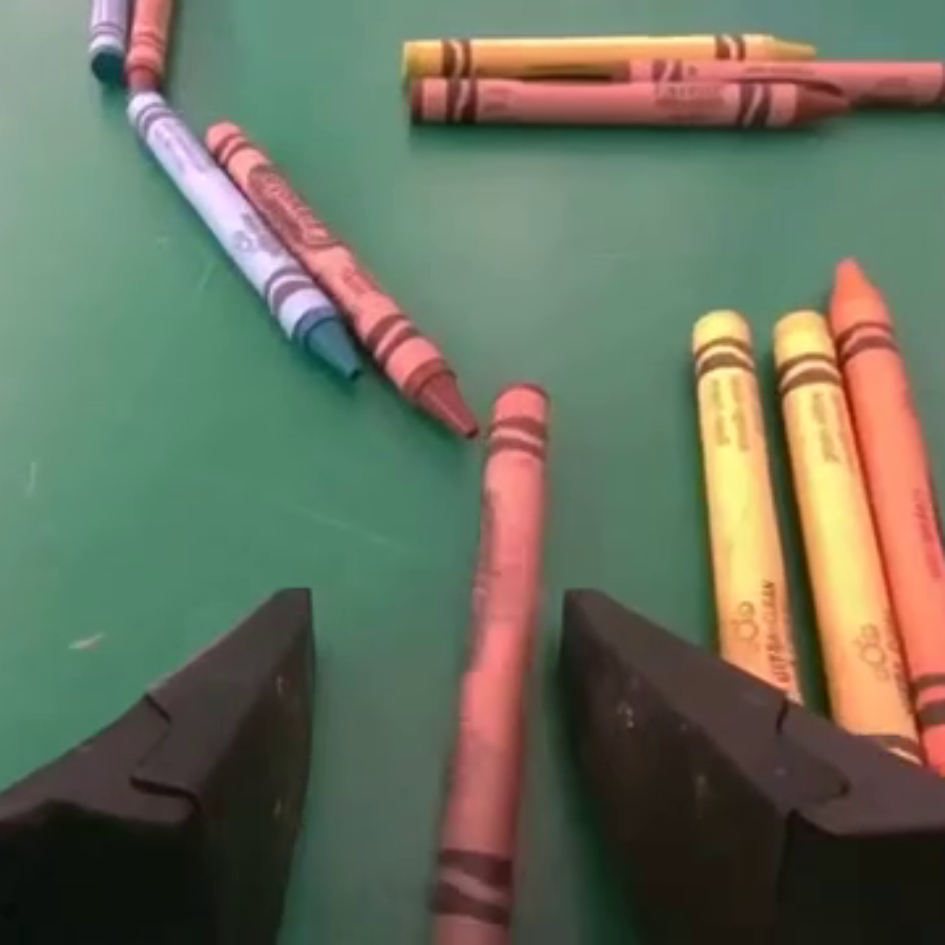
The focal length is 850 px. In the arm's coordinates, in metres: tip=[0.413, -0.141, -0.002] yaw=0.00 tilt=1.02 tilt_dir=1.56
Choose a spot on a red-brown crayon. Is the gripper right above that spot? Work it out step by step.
Red-brown crayon: pixel (492, 644)
Going straight down, the gripper lands at: (439, 637)
Error right in the image ≈ 0.006 m
Error up in the image ≈ -0.003 m
Image right, in the arm's axes = (cos(yaw), sin(yaw)) = (cos(0.00), sin(0.00)) = (1.000, 0.000)
Image up, in the arm's axes = (-sin(yaw), cos(yaw)) = (0.000, 1.000)
Move = error right · image right + error up · image up = 0.006 · (1.000, 0.000) + (-0.003) · (0.000, 1.000) = (0.006, -0.003) m
Goal = tip + move = (0.413, -0.141) + (0.006, -0.003) = (0.419, -0.144) m
Length of the move = √(0.006² + (-0.003)²) = 0.007 m
Lined up (within 0.02 m)? 0.007 < 0.02, so yes
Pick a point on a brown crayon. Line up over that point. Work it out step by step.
Brown crayon: pixel (345, 282)
Going straight down, the gripper lands at: (439, 637)
Error right in the image ≈ -0.014 m
Error up in the image ≈ 0.062 m
Image right, in the arm's axes = (cos(yaw), sin(yaw)) = (cos(0.00), sin(0.00)) = (1.000, 0.000)
Image up, in the arm's axes = (-sin(yaw), cos(yaw)) = (0.000, 1.000)
Move = error right · image right + error up · image up = -0.014 · (1.000, 0.000) + 0.062 · (0.000, 1.000) = (-0.014, 0.062) m
Goal = tip + move = (0.413, -0.141) + (-0.014, 0.062) = (0.399, -0.079) m
Length of the move = √((-0.014)² + 0.062²) = 0.064 m
Already lined up (within 0.02 m)? 0.064 ≥ 0.02, so no
